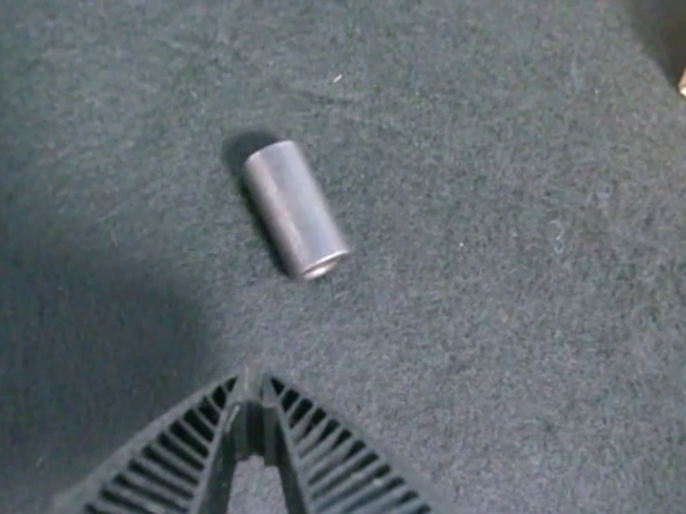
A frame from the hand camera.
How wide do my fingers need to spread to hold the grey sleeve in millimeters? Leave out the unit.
16
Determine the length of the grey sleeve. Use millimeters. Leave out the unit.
34
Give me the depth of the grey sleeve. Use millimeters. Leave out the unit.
143
